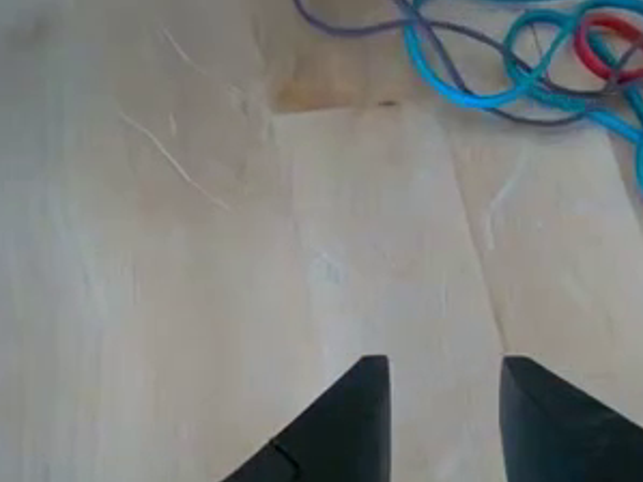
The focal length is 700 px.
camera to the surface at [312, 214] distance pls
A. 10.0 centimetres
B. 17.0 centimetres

B

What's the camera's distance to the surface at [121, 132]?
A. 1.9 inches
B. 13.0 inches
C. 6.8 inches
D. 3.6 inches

C

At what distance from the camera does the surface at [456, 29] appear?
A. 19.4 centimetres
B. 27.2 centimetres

A

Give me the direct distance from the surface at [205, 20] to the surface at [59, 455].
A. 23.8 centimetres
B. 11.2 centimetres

B

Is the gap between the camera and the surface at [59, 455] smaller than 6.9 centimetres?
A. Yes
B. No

B

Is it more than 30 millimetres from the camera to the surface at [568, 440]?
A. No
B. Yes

B

